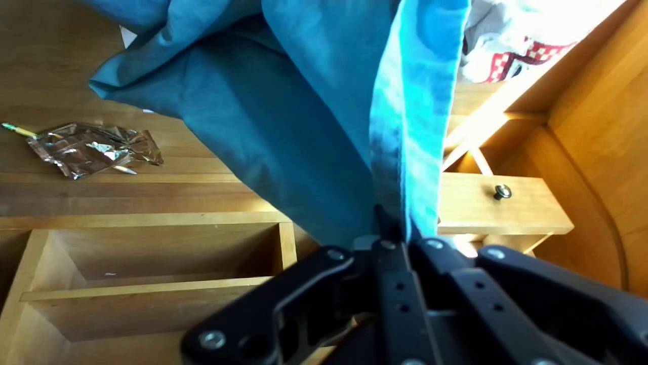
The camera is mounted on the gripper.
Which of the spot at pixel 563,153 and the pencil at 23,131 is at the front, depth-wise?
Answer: The pencil at 23,131.
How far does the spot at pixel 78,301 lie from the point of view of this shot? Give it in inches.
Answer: About 15.2 in.
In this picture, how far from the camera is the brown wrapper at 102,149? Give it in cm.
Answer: About 54.1 cm.
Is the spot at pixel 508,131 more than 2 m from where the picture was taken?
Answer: No.
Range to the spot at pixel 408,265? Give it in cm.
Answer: About 11.2 cm.
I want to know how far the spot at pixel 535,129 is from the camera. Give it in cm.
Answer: About 65.1 cm.
